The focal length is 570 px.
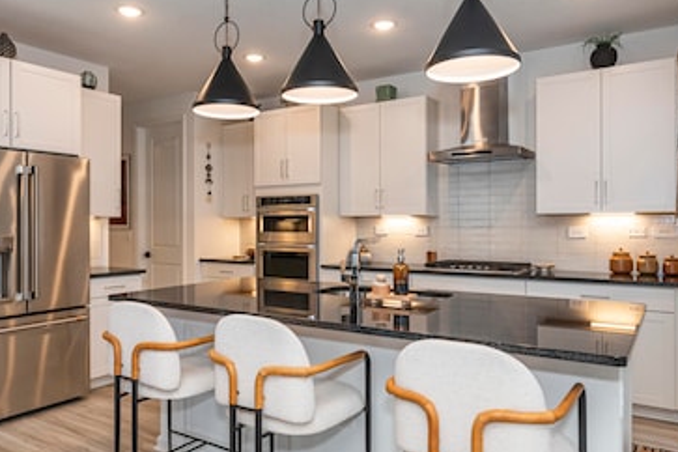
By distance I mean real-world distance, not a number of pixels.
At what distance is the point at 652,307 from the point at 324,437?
2393 millimetres

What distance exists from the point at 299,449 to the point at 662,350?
8.13ft

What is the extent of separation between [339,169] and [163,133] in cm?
232

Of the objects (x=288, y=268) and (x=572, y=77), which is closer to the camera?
(x=572, y=77)

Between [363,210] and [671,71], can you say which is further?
[363,210]

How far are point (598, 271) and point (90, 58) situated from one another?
4.44 m

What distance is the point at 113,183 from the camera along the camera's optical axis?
4.71 meters

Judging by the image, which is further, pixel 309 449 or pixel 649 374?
pixel 649 374

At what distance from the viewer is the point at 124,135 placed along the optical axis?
6645 millimetres

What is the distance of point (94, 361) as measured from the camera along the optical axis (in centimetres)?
420

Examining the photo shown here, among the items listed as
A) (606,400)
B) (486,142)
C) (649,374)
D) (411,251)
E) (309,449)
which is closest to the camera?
(606,400)

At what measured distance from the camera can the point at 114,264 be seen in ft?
22.4

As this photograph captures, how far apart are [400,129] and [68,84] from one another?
8.65 ft

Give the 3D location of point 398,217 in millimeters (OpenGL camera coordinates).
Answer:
(545, 74, -5296)

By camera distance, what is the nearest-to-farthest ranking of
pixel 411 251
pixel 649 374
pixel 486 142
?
pixel 649 374 < pixel 486 142 < pixel 411 251

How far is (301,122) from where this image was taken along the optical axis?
5.19m

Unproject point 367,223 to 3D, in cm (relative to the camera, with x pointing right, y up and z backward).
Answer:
(26, 2, -545)

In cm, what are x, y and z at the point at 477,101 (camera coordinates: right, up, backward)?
(108, 97, -453)

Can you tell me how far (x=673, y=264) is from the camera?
3823 mm

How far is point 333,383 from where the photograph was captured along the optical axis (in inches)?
90.5

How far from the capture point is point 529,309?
2397 millimetres

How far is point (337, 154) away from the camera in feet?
17.3

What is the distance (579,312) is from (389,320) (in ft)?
2.64
